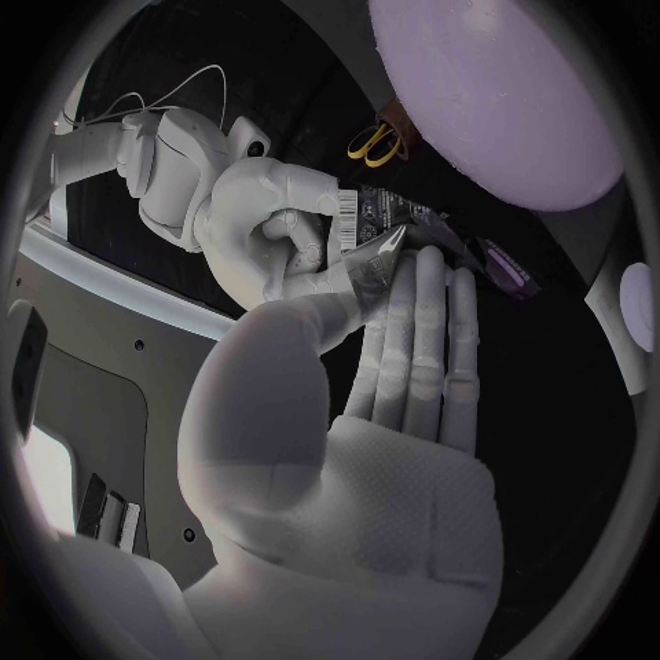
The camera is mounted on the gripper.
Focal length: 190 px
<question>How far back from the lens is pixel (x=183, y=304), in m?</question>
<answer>1.24 m, roughly.</answer>
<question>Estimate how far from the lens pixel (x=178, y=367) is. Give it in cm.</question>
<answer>106 cm, roughly.</answer>
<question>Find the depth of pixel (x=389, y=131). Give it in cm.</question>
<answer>The depth is 23 cm.</answer>
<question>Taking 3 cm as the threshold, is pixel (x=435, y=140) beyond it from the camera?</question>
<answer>Yes</answer>
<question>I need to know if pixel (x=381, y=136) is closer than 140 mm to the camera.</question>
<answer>No</answer>
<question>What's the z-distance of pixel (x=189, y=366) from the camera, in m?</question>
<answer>1.14 m or so.</answer>
